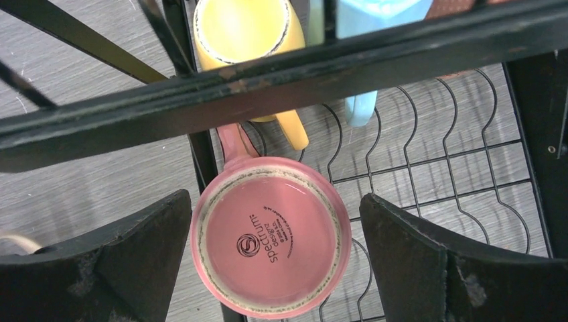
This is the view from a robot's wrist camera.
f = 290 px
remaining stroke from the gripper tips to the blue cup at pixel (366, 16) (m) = 0.085
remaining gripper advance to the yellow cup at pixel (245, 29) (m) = 0.083
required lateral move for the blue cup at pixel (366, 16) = right
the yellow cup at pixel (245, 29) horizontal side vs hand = left
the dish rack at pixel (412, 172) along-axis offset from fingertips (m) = 0.093
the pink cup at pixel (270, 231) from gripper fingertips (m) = 0.017
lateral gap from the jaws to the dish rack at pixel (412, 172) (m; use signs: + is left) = -0.133
